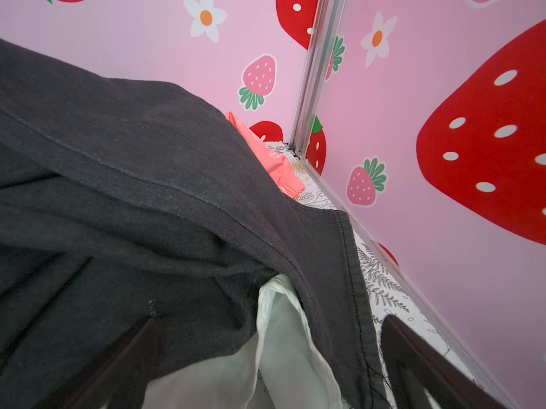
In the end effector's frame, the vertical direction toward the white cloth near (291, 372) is down.
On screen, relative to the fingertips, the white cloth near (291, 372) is lower.
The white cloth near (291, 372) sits 7.5 cm from the gripper's fingertips.
